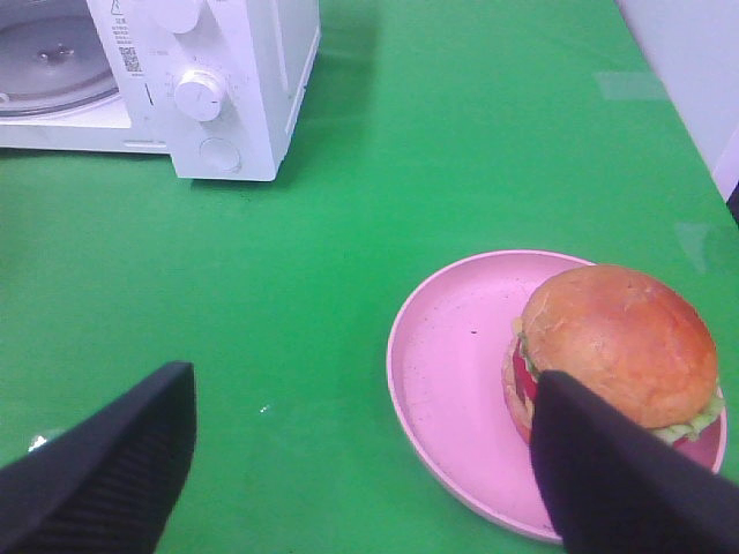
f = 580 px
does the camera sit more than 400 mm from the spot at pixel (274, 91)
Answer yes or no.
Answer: Yes
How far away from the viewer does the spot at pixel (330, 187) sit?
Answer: Roughly 540 mm
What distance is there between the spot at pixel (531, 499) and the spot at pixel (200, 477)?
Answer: Roughly 199 mm
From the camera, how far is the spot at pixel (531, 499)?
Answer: Roughly 338 mm
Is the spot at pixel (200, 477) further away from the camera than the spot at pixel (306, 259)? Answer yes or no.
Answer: No
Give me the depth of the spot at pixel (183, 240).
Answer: Roughly 500 mm
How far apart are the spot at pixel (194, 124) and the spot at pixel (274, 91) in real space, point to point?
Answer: Roughly 72 mm
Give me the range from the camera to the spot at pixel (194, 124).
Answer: Roughly 481 mm
